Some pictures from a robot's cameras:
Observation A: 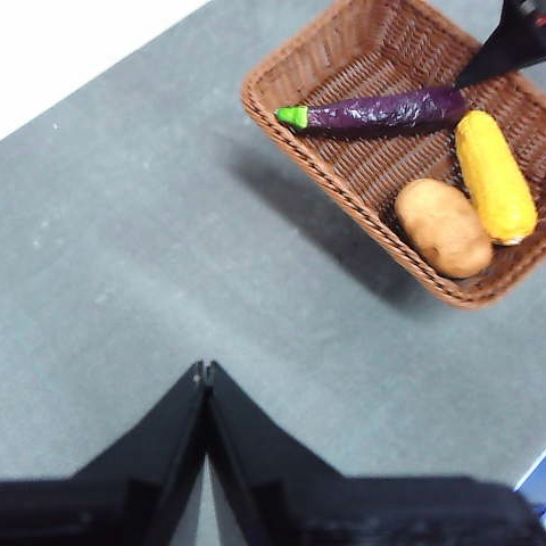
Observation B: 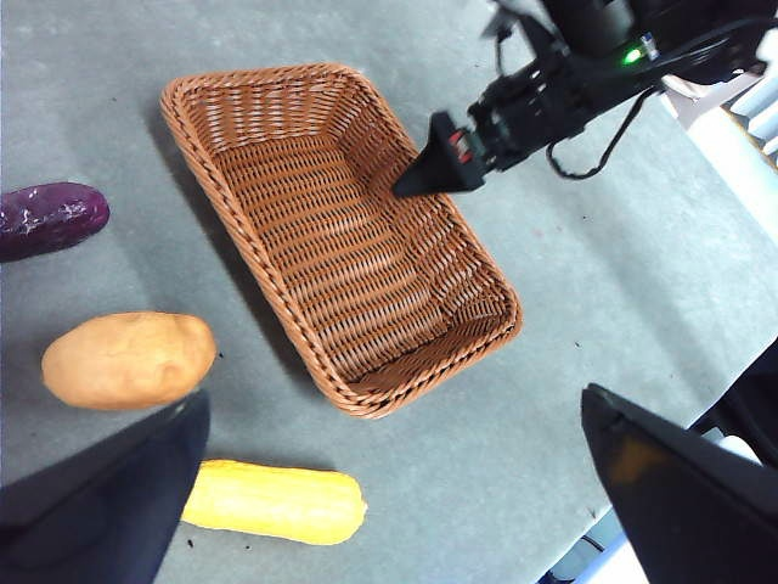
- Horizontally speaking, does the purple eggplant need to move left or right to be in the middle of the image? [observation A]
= left
